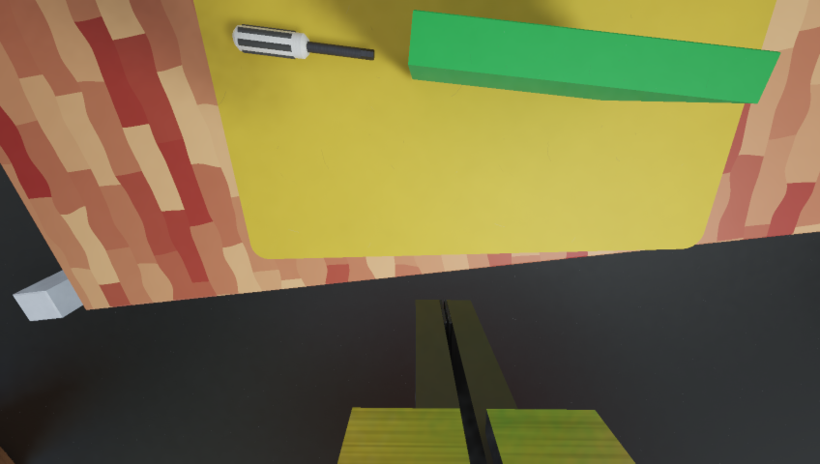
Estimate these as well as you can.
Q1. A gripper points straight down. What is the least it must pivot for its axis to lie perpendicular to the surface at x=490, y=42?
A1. 0 deg

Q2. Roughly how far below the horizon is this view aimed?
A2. 68 deg

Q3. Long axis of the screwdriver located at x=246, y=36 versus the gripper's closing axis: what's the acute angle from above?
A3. 7 deg

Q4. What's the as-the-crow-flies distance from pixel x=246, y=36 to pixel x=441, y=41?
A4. 18.2 cm

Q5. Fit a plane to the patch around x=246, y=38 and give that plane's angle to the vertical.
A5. 83 deg

